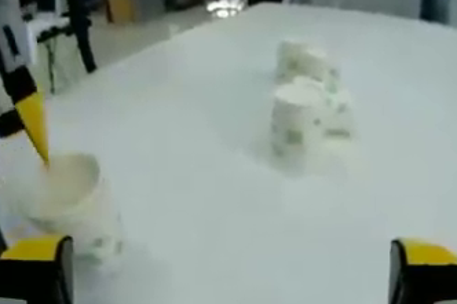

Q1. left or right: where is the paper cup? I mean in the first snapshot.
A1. Right.

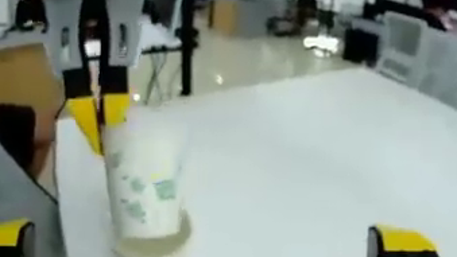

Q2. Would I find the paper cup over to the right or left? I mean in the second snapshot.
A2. Left.

